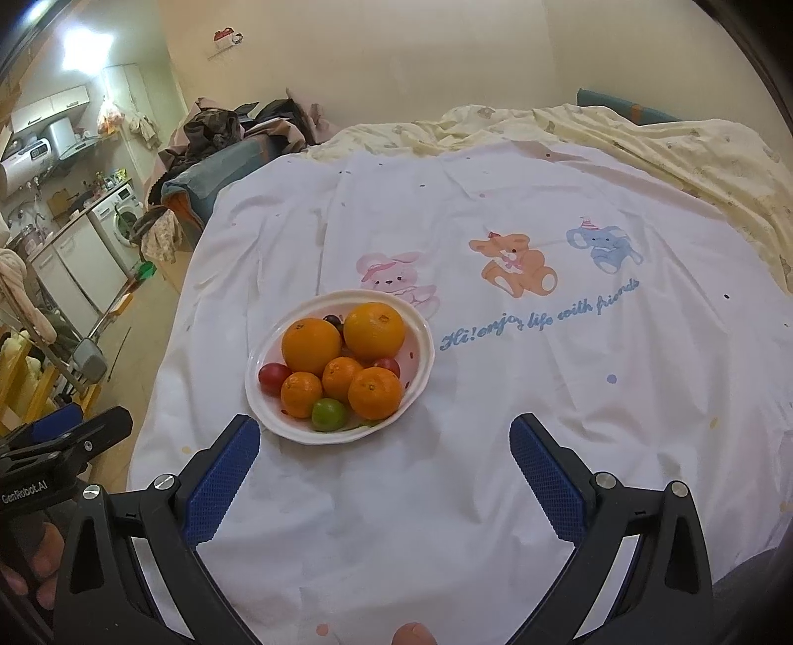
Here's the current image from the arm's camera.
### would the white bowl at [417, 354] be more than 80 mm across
yes

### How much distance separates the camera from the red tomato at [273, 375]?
roughly 290 mm

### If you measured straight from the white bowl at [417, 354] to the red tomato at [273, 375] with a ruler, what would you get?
roughly 145 mm

